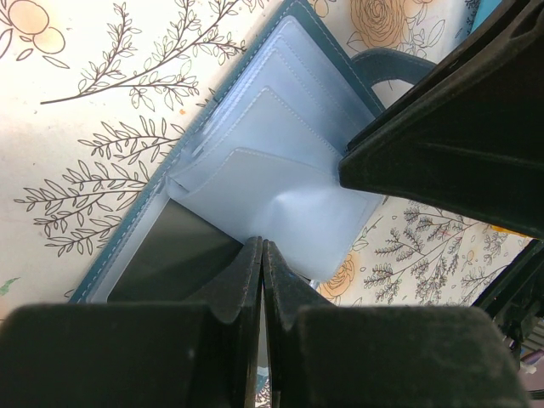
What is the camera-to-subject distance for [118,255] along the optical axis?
126 millimetres

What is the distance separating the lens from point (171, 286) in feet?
0.45

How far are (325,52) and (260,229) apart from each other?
0.08 meters

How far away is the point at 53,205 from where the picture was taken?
11.3 cm

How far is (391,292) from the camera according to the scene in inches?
8.50

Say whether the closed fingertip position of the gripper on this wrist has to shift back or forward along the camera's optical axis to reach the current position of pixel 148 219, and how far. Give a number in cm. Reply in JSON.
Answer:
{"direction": "back", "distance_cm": 2.0}

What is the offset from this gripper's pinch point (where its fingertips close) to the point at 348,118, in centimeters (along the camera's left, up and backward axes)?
(-4.1, 6.0, -0.7)

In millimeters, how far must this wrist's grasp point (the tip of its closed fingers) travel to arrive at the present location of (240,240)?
10

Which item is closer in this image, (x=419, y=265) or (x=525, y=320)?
(x=419, y=265)

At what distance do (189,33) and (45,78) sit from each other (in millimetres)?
52

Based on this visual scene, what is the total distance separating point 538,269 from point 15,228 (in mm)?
405

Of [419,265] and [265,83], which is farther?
[419,265]

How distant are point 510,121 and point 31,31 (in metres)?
0.15

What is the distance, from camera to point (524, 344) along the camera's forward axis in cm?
34.4

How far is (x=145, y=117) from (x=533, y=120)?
12.6 centimetres

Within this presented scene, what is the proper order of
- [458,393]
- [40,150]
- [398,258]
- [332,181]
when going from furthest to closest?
[398,258] → [332,181] → [40,150] → [458,393]

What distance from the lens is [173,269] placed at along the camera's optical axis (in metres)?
0.14

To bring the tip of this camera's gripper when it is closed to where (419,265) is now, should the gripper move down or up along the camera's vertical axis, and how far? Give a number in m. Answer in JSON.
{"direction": "down", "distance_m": 0.022}

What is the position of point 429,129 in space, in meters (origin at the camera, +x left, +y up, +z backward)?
(-0.056, 0.027, -0.114)

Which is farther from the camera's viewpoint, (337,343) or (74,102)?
(74,102)

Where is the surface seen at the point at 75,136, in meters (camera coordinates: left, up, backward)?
(0.065, 0.024, -0.113)

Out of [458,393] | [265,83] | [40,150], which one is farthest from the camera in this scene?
[265,83]

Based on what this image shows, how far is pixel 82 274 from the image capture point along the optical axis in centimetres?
12.1

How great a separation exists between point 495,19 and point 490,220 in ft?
0.22

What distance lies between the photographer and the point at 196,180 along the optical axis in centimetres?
12.9

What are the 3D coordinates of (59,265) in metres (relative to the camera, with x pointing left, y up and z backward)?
(0.073, -0.021, -0.117)

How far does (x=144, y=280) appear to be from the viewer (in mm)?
132
